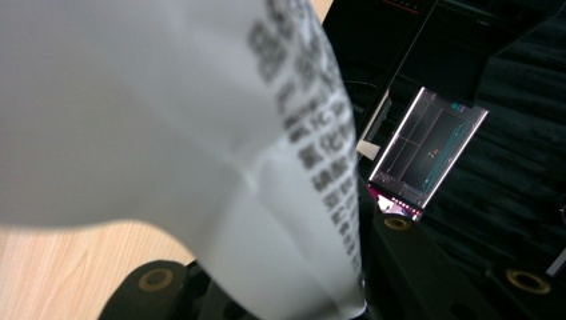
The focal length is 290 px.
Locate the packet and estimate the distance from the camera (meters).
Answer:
(202, 134), 0.048 meters

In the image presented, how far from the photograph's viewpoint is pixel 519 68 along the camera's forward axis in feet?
6.531

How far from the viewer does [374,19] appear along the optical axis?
5.483 ft

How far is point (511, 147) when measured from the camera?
2125 millimetres

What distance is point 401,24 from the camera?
1.615 m

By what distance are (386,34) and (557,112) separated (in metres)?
1.458

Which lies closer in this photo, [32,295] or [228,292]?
[228,292]

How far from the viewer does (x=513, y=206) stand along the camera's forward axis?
2.225 m

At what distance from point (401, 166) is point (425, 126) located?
0.225 m

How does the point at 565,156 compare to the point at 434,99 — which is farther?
the point at 565,156

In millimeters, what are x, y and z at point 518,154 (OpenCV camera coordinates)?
(1749, -42, 2133)

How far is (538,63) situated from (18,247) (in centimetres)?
271.8

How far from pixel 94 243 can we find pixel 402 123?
4.608 ft

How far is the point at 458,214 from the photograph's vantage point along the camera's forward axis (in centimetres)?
228.3

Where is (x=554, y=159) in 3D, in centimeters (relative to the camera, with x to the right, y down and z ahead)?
(199.7, -0.2, 211.6)

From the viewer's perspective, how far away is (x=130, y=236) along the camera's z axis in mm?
327

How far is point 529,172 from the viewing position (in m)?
2.159

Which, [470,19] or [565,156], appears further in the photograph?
[565,156]
